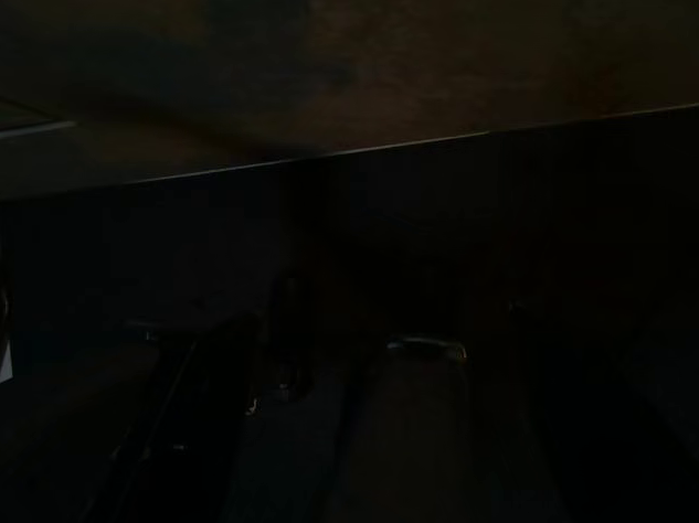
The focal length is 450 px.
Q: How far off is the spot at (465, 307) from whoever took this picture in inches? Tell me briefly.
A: Maybe 24.2 in.
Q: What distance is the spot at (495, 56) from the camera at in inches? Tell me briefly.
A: Roughly 15.2 in.
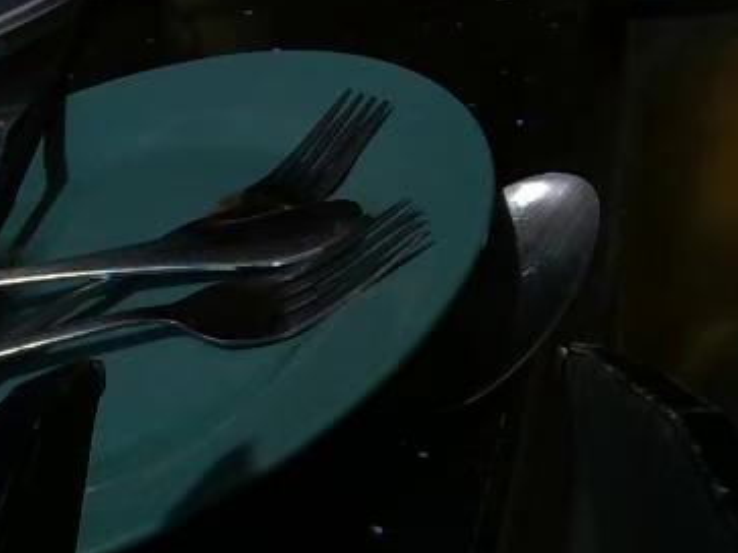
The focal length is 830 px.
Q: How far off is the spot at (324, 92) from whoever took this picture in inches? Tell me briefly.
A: Maybe 10.1 in.
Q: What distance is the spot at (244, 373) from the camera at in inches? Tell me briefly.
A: Roughly 6.7 in.
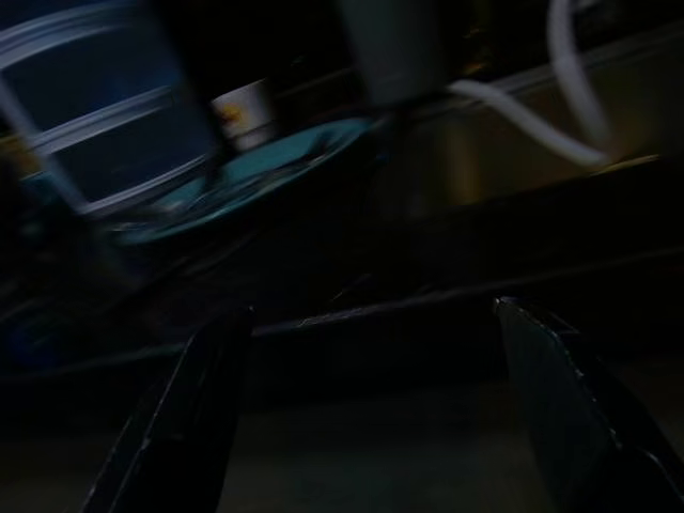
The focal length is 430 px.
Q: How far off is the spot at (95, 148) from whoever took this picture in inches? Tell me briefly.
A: Maybe 22.3 in.
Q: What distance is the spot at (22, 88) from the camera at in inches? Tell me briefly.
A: Roughly 20.8 in.
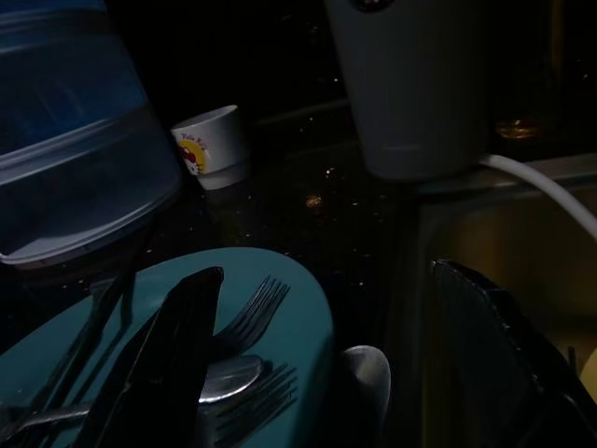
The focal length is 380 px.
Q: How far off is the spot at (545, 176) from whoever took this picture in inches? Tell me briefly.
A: Maybe 11.9 in.
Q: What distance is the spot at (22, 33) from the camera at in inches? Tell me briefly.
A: Roughly 13.0 in.
